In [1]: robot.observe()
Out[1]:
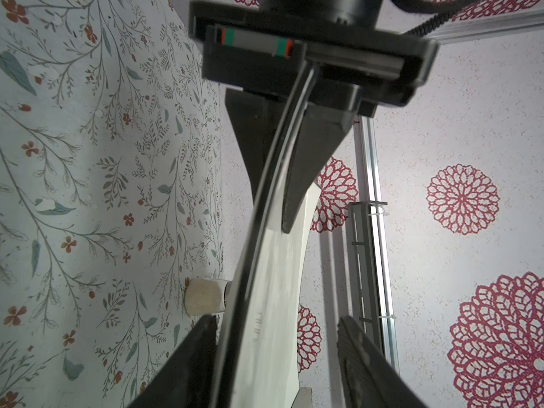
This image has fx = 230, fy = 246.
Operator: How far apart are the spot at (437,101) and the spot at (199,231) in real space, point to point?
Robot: roughly 27.4 in
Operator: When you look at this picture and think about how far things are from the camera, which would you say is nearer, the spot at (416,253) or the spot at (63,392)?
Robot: the spot at (63,392)
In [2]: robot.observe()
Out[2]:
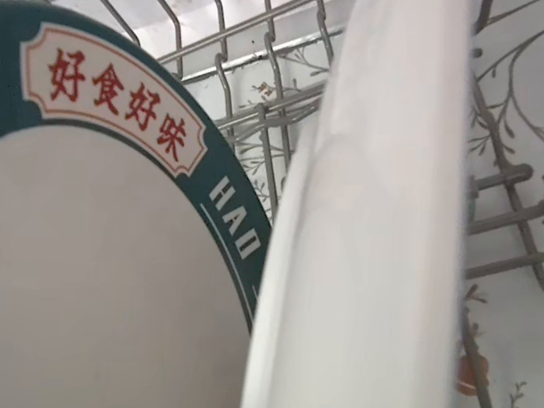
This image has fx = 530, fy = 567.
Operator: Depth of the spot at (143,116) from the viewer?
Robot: roughly 6.0 in
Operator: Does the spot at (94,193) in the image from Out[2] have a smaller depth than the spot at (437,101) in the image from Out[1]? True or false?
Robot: true
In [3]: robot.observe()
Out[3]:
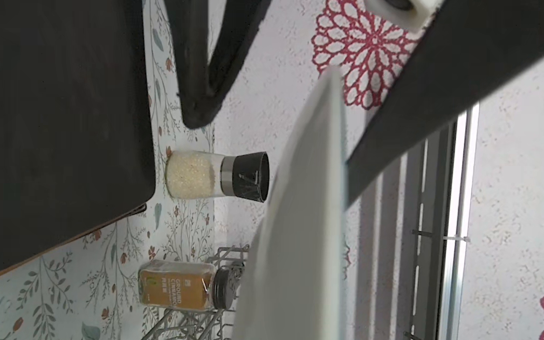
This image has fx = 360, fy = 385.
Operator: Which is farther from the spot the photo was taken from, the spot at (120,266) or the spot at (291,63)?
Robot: the spot at (291,63)
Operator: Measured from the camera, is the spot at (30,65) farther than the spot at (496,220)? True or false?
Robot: false
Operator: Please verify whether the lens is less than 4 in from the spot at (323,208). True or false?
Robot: true
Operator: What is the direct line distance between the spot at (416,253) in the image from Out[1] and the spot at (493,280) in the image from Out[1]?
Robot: roughly 7.1 in
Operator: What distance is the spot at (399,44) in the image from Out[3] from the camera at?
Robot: roughly 25.4 in
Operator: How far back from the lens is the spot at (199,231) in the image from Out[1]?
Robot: roughly 19.6 in
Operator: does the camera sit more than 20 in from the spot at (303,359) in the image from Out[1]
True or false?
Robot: true
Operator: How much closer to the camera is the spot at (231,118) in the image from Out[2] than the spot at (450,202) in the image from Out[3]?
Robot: 13.3 in
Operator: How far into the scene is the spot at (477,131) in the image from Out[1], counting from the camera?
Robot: roughly 23.0 in
